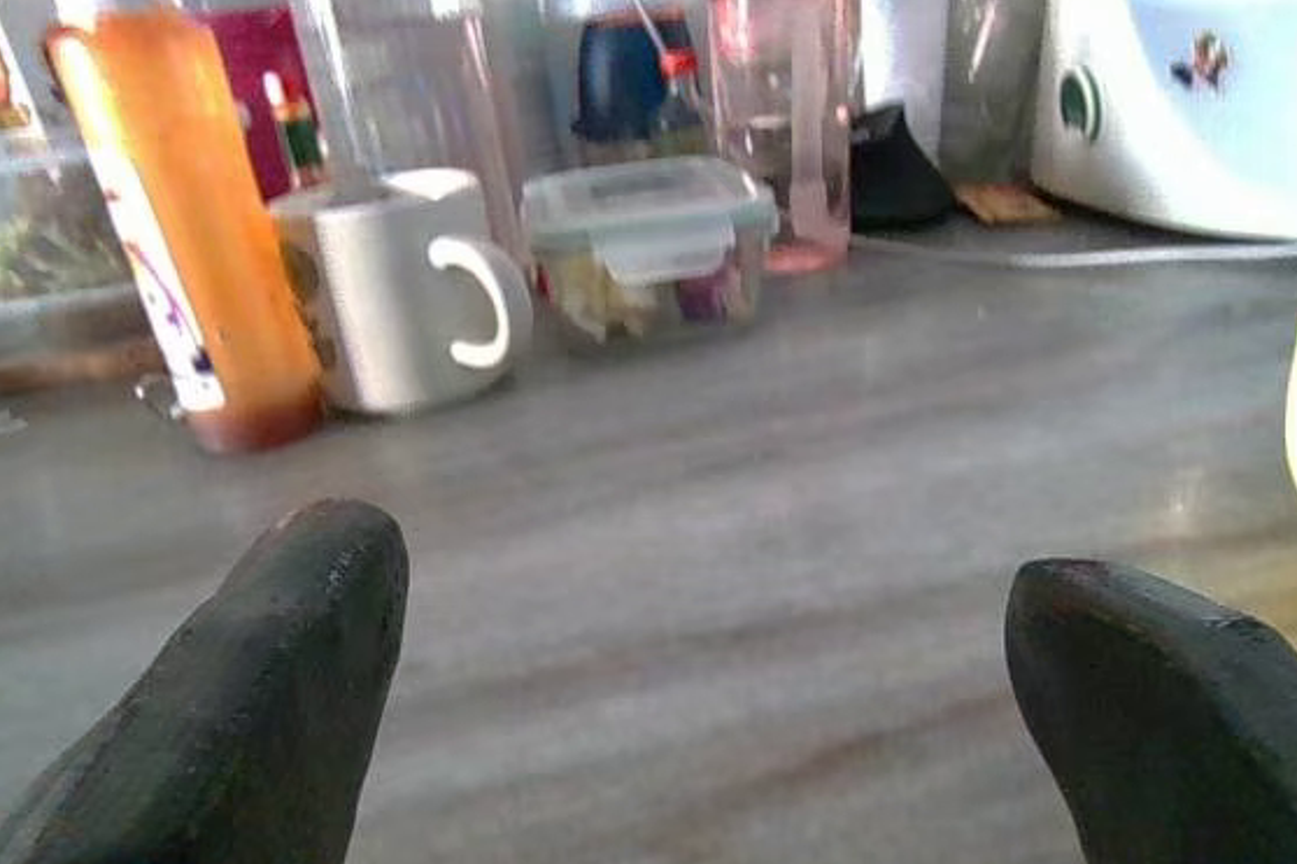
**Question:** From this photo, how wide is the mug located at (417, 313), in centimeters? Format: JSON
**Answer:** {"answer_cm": 8.4}

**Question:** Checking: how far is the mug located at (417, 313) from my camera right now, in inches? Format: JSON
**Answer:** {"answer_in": 14.3}

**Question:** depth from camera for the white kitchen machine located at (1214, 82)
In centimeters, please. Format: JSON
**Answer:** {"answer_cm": 42.4}

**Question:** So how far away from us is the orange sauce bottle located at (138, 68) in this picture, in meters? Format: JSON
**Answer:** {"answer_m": 0.309}

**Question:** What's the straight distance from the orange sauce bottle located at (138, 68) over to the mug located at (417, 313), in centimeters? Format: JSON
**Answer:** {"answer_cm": 11.9}

